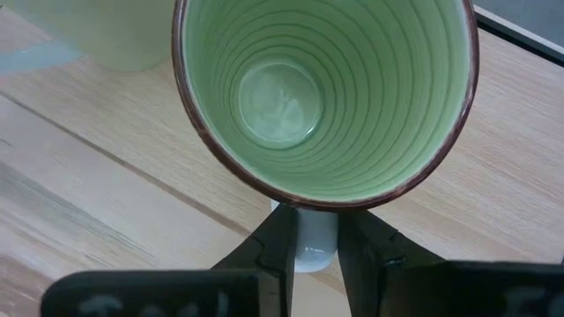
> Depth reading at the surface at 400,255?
Around 6.3 centimetres.
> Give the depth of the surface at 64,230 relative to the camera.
Somewhere near 21.9 centimetres.
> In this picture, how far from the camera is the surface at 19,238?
That's 21.8 centimetres.
